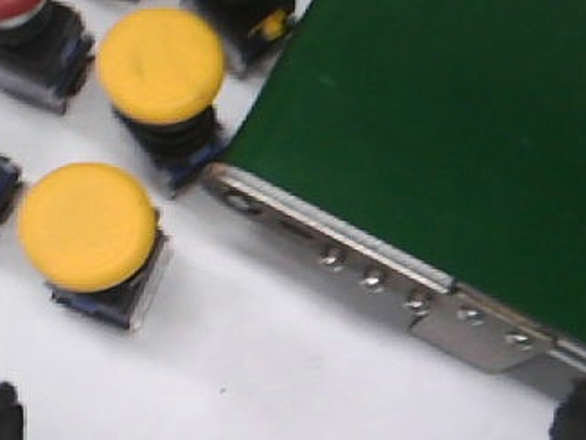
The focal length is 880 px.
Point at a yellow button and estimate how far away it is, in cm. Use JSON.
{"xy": [88, 214], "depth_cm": 24.9}
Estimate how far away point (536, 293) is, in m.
0.258
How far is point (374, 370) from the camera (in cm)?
32.1
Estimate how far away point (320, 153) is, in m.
0.265
